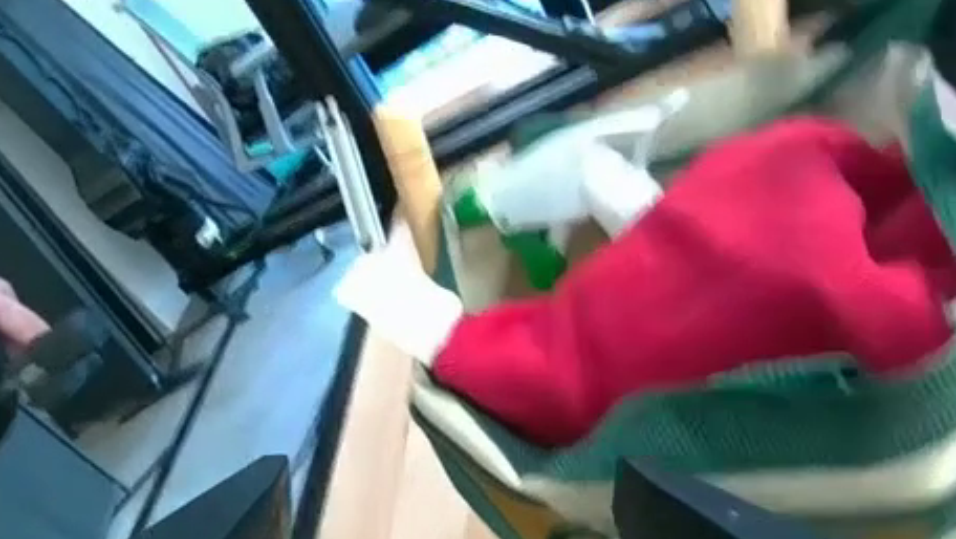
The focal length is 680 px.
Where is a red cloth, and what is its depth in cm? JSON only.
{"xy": [787, 261], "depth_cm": 14.2}
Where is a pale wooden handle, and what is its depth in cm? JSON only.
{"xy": [772, 36], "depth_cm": 21.6}
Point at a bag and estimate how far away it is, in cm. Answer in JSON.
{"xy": [887, 458], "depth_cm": 13.4}
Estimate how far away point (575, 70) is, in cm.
60.1
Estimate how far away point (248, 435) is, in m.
2.258
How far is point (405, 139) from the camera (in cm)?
24.8
